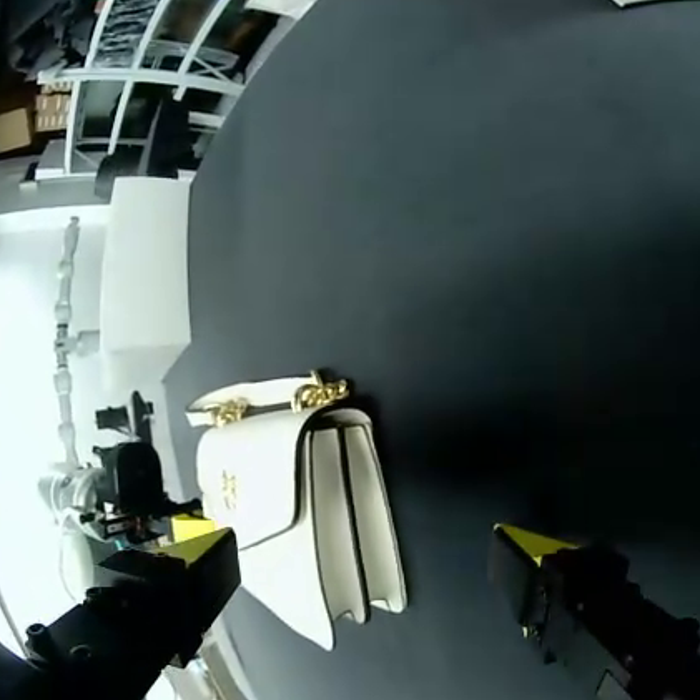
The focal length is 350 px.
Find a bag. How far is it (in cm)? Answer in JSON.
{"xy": [286, 458], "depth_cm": 16.9}
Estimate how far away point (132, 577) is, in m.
0.062
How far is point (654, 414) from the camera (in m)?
0.089
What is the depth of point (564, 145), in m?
0.095
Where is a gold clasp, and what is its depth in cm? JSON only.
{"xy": [313, 396], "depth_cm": 19.3}
